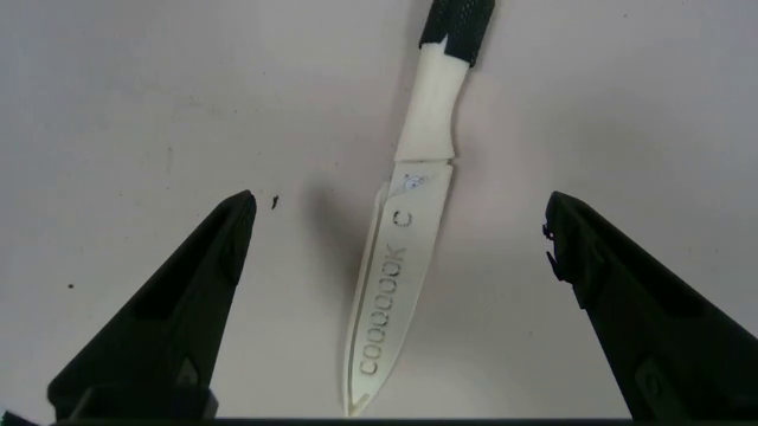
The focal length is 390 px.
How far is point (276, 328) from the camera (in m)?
0.16
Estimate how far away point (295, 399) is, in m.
0.17
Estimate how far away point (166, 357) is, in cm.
6.7
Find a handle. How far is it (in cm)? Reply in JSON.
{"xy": [458, 17], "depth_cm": 13.7}
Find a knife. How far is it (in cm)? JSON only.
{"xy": [409, 202], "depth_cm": 15.0}
